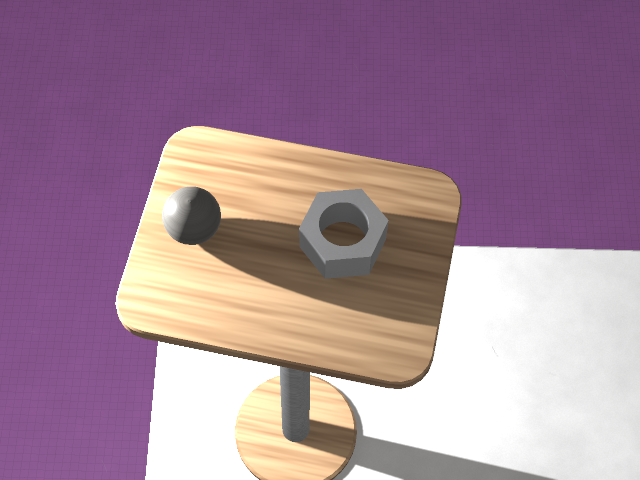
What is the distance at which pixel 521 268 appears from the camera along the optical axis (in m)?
0.939

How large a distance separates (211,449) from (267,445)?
41 mm

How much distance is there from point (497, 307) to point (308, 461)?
188mm

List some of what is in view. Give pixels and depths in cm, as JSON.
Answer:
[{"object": "nut", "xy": [349, 212], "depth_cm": 62.0}]

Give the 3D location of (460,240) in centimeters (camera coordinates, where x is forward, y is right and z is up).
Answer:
(182.4, 20.9, -0.1)

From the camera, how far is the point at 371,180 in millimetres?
642

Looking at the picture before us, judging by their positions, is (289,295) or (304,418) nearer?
(289,295)

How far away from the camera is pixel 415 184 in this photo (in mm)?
641

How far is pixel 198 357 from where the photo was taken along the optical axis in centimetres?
90.1

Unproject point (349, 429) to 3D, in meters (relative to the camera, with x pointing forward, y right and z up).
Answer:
(0.869, 0.021, -0.134)

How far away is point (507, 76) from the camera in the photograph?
1.964 meters

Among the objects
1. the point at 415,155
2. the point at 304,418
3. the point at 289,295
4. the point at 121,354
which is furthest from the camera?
the point at 415,155

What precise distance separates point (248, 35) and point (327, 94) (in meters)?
0.172

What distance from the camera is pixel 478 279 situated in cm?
93.4

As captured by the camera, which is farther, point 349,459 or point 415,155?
point 415,155

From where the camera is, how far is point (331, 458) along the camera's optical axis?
0.858 metres

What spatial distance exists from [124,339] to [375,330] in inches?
46.65

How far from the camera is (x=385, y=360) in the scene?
0.594 meters
